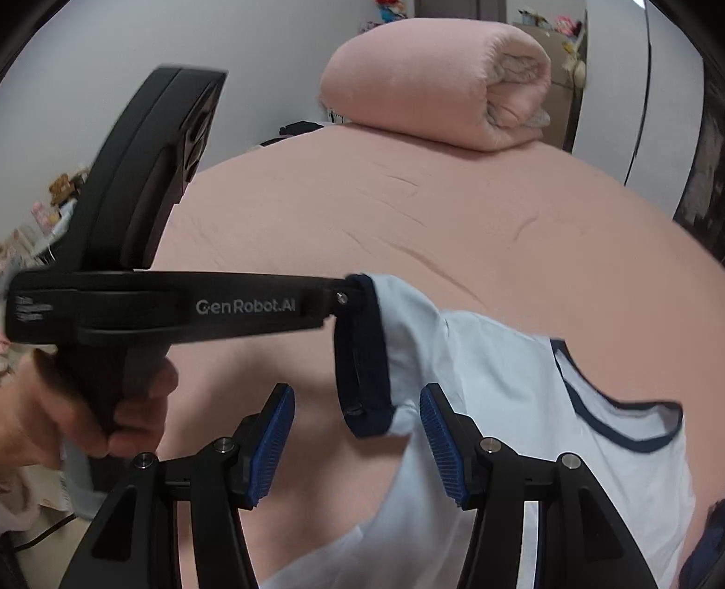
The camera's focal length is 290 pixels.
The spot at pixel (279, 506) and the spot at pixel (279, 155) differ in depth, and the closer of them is the spot at pixel (279, 506).
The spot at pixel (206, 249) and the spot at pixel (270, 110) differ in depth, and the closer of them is the spot at pixel (206, 249).
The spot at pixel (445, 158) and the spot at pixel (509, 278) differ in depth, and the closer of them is the spot at pixel (509, 278).
